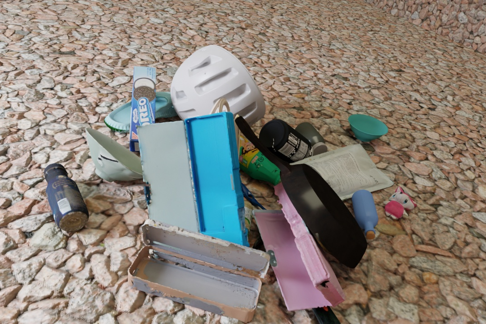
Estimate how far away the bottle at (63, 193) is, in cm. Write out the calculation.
Edges: (54, 163), (76, 231)
Physical size ≈ 13.4 cm
Size in pixels = √((76 - 54)² + (231 - 163)²) = 71 px
Focal length ≈ 410 px
Depth = focal length × physical size / size in pixels = 410 × 13.4 / 71 = 77.4 cm
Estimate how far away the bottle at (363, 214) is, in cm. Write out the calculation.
Edges: (359, 190), (372, 239)
Physical size ≈ 11.2 cm
Size in pixels = √((372 - 359)² + (239 - 190)²) = 51 px
Depth = focal length × physical size / size in pixels = 410 × 11.2 / 51 = 90.0 cm
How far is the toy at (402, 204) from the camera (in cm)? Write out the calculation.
Edges: (408, 194), (388, 216)
Physical size ≈ 7.0 cm
Size in pixels = √((408 - 388)² + (216 - 194)²) = 30 px
Depth = focal length × physical size / size in pixels = 410 × 7.0 / 30 = 95.7 cm
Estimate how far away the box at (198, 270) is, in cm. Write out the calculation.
Edges: (137, 253), (260, 291)
Physical size ≈ 20.9 cm
Size in pixels = √((260 - 137)² + (291 - 253)²) = 129 px
Depth = focal length × physical size / size in pixels = 410 × 20.9 / 129 = 66.4 cm
